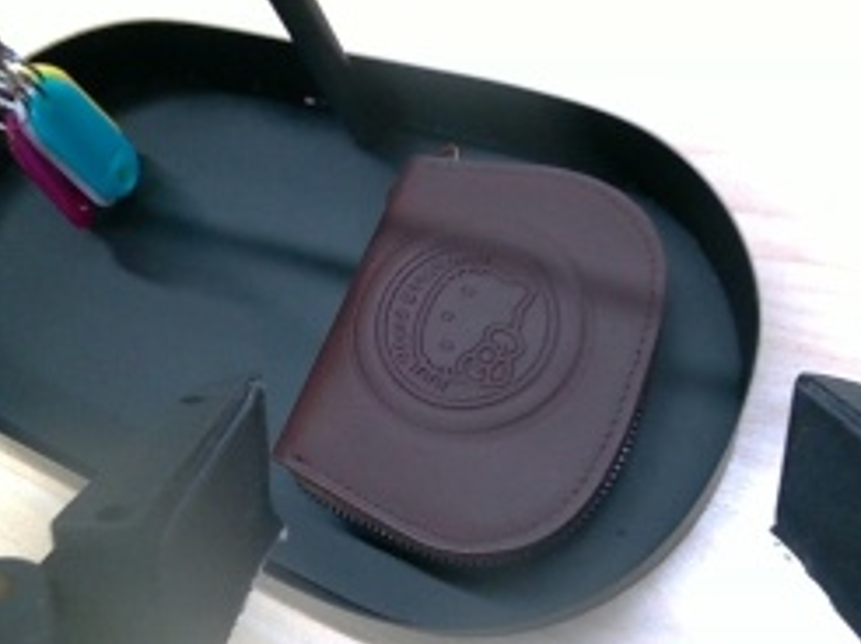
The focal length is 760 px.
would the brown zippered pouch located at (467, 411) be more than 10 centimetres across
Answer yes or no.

no

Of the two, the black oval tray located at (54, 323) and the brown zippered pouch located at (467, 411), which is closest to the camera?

the brown zippered pouch

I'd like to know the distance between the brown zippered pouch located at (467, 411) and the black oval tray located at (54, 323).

16.7 centimetres

